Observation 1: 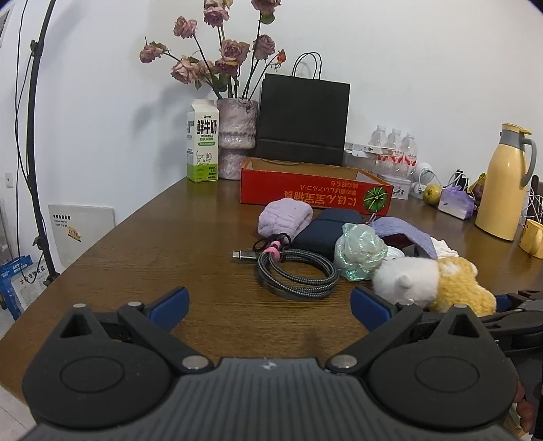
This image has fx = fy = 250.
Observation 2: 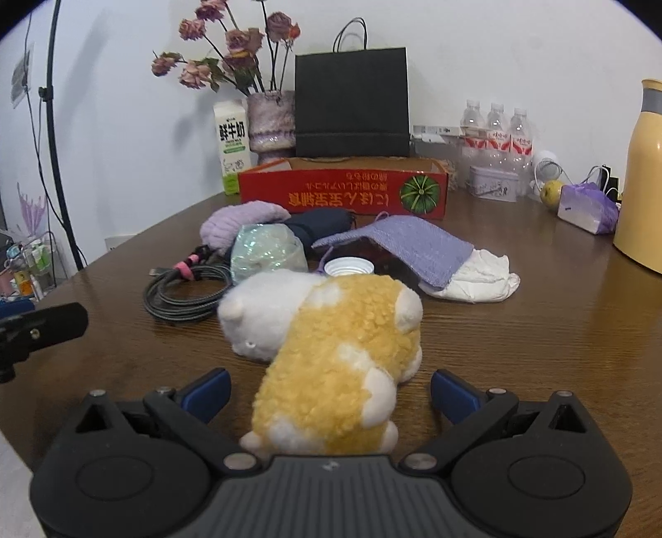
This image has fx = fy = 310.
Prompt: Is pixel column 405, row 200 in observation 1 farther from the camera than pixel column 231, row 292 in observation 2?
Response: Yes.

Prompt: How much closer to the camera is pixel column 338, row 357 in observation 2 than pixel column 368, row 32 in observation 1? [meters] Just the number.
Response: 0.537

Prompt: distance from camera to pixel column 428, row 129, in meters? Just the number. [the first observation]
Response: 0.773

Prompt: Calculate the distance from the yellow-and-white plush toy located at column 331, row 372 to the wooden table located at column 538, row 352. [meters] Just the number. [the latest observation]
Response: 0.160

